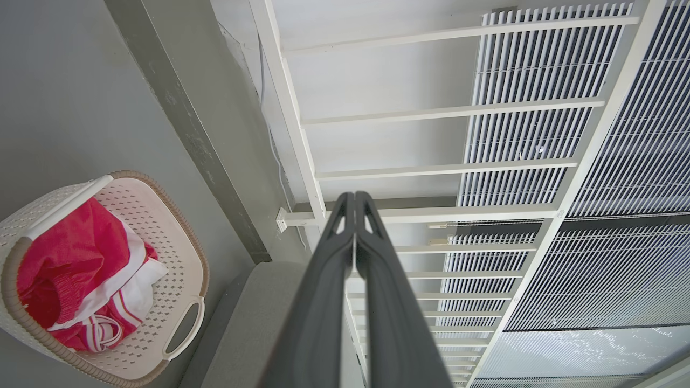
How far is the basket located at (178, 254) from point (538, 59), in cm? About 97.7 cm
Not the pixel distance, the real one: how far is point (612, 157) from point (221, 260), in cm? About 133.2 cm
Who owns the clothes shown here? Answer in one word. Unknown
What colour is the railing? White
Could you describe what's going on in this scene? A dark two-fingered gripper points into a space with grey surfaces, beside a pale perforated basket holding red and white fabric. A white railing with several bars runs across the view, and slatted panels can be seen beyond it. The view appears tilted.
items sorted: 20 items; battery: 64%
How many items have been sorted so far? 20 items
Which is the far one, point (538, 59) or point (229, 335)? Point (538, 59)
